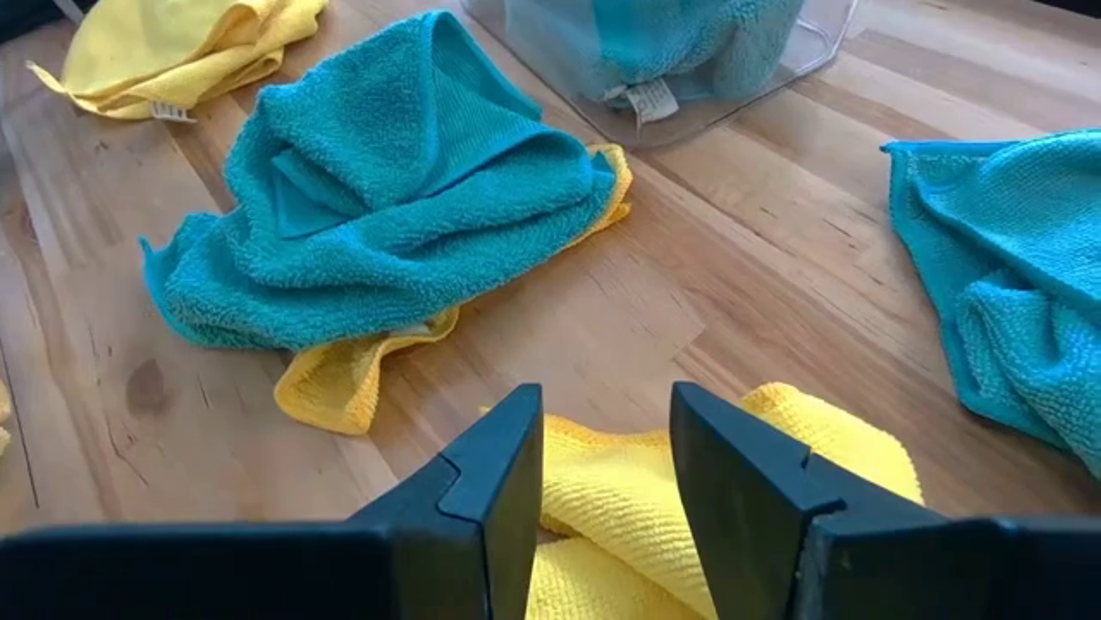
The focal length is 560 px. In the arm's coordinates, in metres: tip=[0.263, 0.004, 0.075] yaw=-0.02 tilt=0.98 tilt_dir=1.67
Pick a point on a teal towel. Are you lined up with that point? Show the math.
Teal towel: pixel (410, 188)
Going straight down, the gripper lands at: (631, 493)
Gap right in the image ≈ -0.083 m
Gap up in the image ≈ 0.132 m
Image right, in the arm's axes = (cos(yaw), sin(yaw)) = (cos(-0.02), sin(-0.02)) = (1.000, -0.020)
Image up, in the arm's axes = (-sin(yaw), cos(yaw)) = (0.020, 1.000)
Move = gap right × image right + gap up × image up = -0.083 × (1.000, -0.020) + 0.132 × (0.020, 1.000) = (-0.080, 0.134) m
New position = tip + move = (0.263, 0.004) + (-0.080, 0.134) = (0.183, 0.138) m
Distance to move = √((-0.080)² + 0.134²) = 0.156 m
Lined up (within 0.02 m)? 0.156 ≥ 0.02, so no
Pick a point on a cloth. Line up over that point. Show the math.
Cloth: pixel (606, 43)
Going straight down, the gripper lands at: (631, 493)
Gap right in the image ≈ 0.006 m (measured in the arm's xy plane; from this camera angle, the point appears left of the landing spot)
Gap up in the image ≈ 0.213 m
Image right, in the arm's axes = (cos(yaw), sin(yaw)) = (cos(-0.02), sin(-0.02)) = (1.000, -0.020)
Image up, in the arm's axes = (-sin(yaw), cos(yaw)) = (0.020, 1.000)
Move = gap right × image right + gap up × image up = 0.006 × (1.000, -0.020) + 0.213 × (0.020, 1.000) = (0.010, 0.213) m
New position = tip + move = (0.263, 0.004) + (0.010, 0.213) = (0.273, 0.217) m
Distance to move = √(0.010² + 0.213²) = 0.213 m
Already lined up (within 0.02 m)? 0.213 ≥ 0.02, so no
